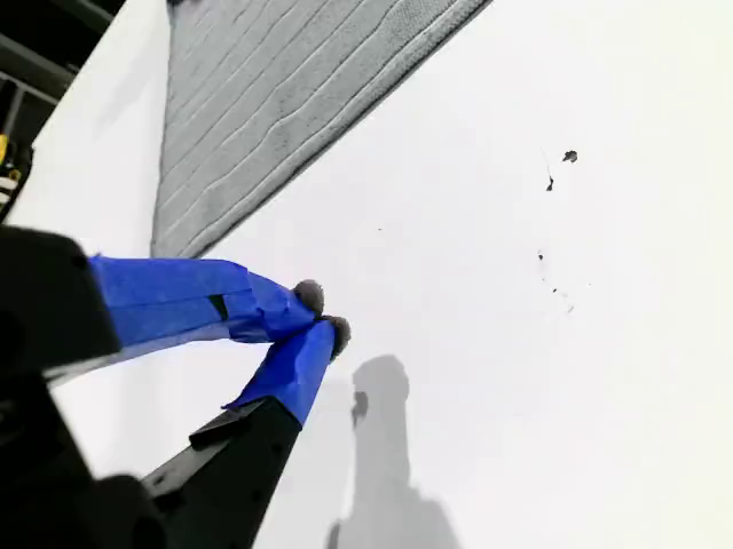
Query: Point x=210, y=211 is how far from the camera, in cm? Tell me briefly.
Result: It's roughly 27 cm from the lens.
Query: How far does the towel at pixel x=276, y=93 lie from the point of view of this shot, in cm? Tell me briefly.
Result: It's 27 cm away.
Query: Pick the farther one: point x=545, y=48 or point x=660, y=514. Tell me briefly.
Result: Point x=545, y=48 is further.
Query: Measure how far the towel at pixel x=276, y=93 and point x=638, y=492 are from each other. Report lengths in cm. Tell me briefly.
Result: 24 cm
Query: Camera-wise, point x=604, y=207 or point x=425, y=57, which is closer? Tell me briefly.
Result: Point x=604, y=207, I think.
Query: From where this photo was taken, how far away is point x=638, y=492, in cm? Tell me briefly.
Result: About 10 cm.
Query: Depth reading at point x=462, y=101, in cm? Tell me briefly.
Result: 17 cm or so.
